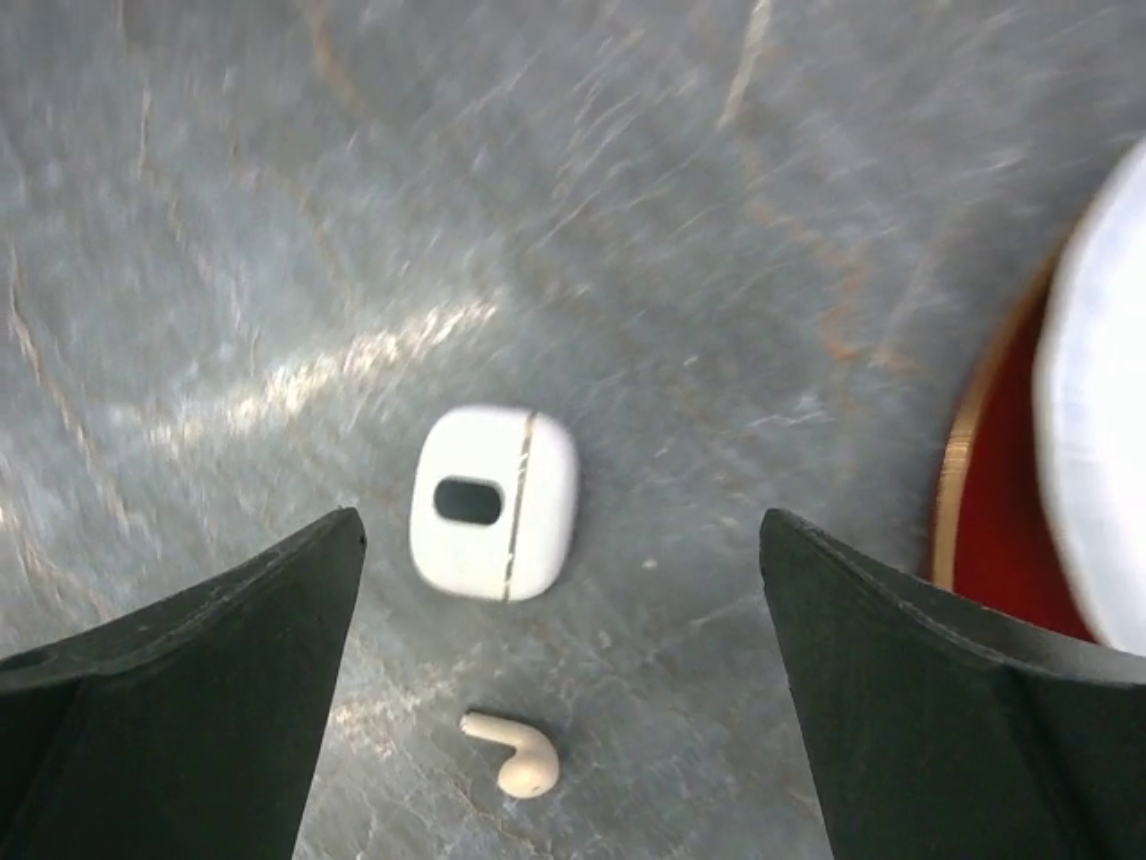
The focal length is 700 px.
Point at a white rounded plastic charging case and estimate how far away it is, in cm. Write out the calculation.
Position in the image: (496, 527)
Edge pixels: (481, 597), (507, 407)
Span in the image = √((507 − 481)² + (597 − 407)²) = 192 px
Actual span ≈ 5.3 cm
Depth = focal length × actual span / span in the image = 700 × 5.3 / 192 = 19.3 cm
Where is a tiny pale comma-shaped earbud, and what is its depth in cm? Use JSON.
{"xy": [532, 769], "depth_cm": 19.7}
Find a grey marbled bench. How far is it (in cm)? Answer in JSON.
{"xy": [717, 215], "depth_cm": 21.7}
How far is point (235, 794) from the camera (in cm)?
9.3
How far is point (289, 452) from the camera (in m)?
0.211
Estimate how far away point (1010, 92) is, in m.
0.220
